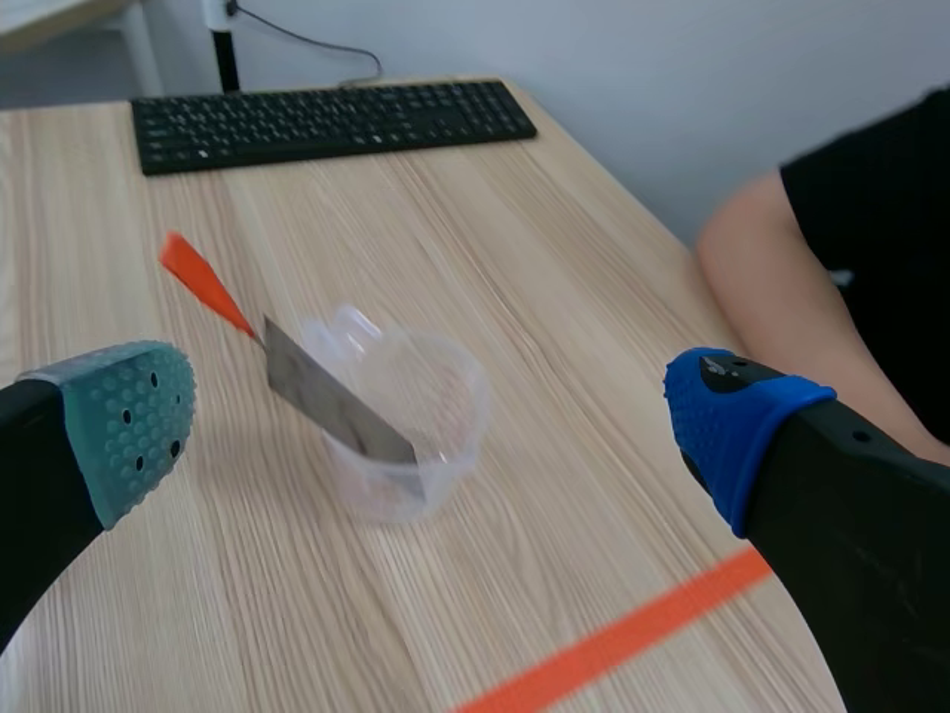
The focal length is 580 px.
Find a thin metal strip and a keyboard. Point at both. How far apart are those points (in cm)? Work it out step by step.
Thin metal strip: at (337, 401), depth ≈ 30.2 cm
Keyboard: at (328, 110), depth ≈ 62.1 cm
Offset across the image ≈ 30.0 cm
Depth offset = 62.1 - 30.2 = 31.9 cm
Total distance = √(offset across the image² + depth offset²) = √(30.0² + 31.9²) = 43.8 cm
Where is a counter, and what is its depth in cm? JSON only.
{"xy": [492, 253], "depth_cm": 52.8}
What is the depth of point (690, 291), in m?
0.53
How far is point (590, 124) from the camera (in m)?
0.78
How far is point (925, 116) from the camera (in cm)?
43.9
